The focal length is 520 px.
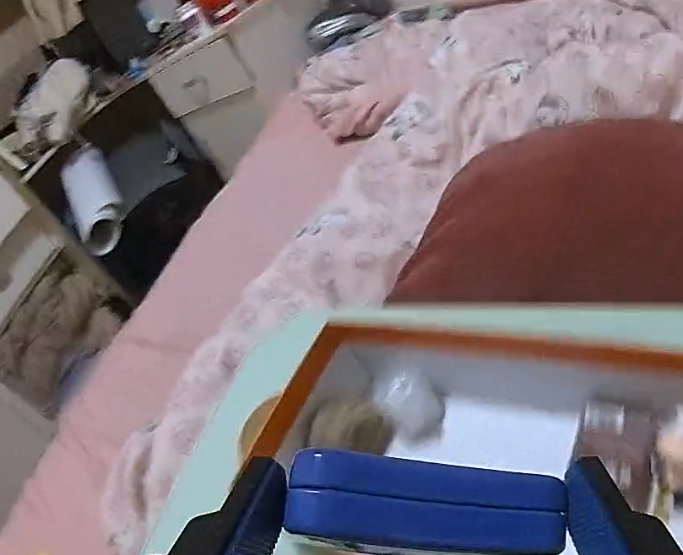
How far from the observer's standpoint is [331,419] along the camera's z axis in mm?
309

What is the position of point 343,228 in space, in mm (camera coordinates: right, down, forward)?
(2, -64, 677)

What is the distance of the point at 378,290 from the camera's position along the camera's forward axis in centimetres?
58.6

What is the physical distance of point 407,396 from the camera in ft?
0.97

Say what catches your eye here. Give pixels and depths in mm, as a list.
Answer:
- tan fuzzy ball [344,427]: 304 mm
- blue tin [429,515]: 91 mm
- brown carton [606,427]: 230 mm
- box [509,351]: 262 mm

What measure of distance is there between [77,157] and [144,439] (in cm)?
150.8

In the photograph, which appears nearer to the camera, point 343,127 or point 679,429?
point 679,429

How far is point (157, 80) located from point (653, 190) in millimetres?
1496

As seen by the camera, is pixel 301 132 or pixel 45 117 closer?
pixel 301 132

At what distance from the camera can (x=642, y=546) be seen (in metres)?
0.07

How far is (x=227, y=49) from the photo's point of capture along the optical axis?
1.27 meters

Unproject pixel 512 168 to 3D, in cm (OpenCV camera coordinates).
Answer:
(13.0, -8.7, 38.3)

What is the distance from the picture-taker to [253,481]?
0.10 meters

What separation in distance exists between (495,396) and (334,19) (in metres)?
1.36

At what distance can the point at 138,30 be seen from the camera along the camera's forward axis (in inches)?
68.76

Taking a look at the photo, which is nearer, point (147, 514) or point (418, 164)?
point (147, 514)

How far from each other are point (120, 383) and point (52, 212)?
3.769 ft

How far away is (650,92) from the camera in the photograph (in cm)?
47.0
